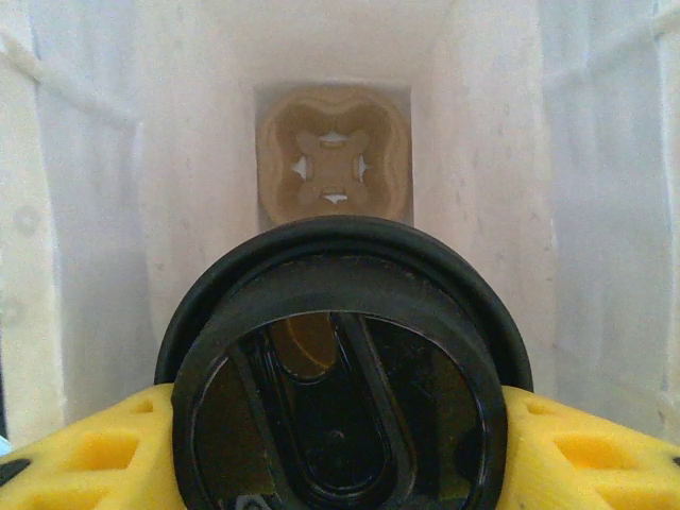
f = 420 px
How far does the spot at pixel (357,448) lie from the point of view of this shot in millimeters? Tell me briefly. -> Maybe 85 millimetres.
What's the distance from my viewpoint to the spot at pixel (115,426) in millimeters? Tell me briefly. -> That's 72 millimetres.
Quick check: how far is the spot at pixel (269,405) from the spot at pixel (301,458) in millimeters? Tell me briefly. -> approx 14 millimetres
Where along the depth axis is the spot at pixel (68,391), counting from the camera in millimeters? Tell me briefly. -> It's about 87 millimetres away.
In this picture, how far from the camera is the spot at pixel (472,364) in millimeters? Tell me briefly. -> I'd estimate 77 millimetres.
